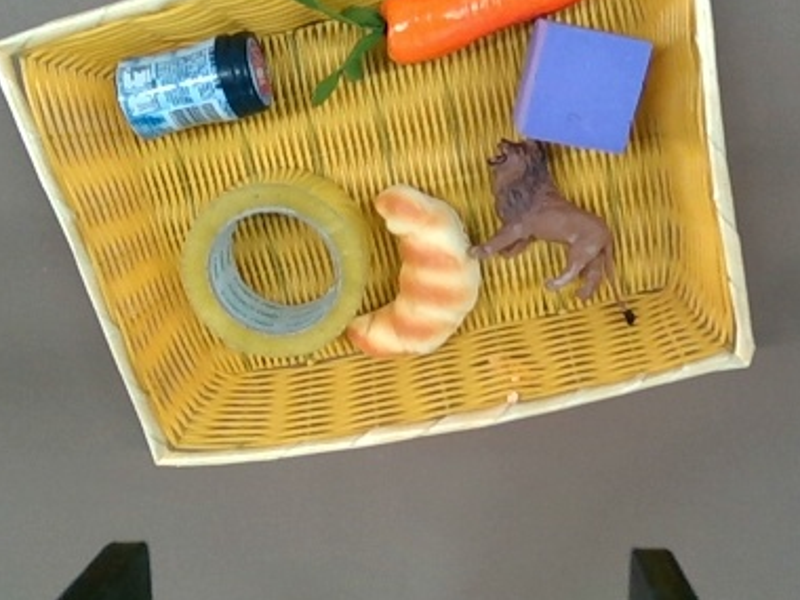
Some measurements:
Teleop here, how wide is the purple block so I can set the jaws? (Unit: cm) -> Best guess: 6.4 cm.
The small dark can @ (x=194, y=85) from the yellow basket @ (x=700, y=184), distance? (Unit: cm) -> About 29.2 cm, straight-line.
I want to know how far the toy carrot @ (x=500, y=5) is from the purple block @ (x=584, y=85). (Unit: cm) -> That's roughly 6.8 cm.
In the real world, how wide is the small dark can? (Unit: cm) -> Roughly 4.5 cm.
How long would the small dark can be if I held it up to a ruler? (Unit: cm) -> Maybe 8.5 cm.
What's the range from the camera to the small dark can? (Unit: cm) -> Looks like 45.9 cm.
